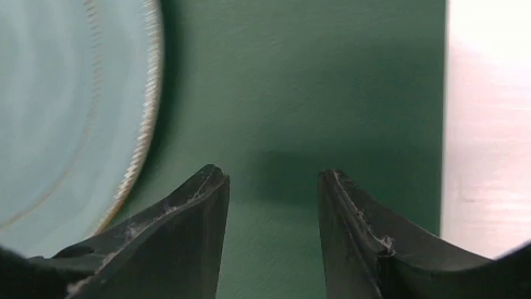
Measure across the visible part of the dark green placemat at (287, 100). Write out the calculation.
True span ≈ 12.1 cm
Opposite edges: (163, 100), (441, 100)
Apparent span = 441 − 163 = 278 px
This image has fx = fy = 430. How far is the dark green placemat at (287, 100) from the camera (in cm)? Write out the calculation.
Depth = focal length × true span / apparent span = 430 × 12.1 / 278 = 18.7 cm
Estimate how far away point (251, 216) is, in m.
0.20
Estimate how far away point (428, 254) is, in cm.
7.3
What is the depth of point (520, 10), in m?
0.18
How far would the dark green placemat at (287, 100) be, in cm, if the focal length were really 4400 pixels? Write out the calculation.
Depth = focal length × true span / apparent span = 4400 × 12.1 / 278 = 191.5 cm
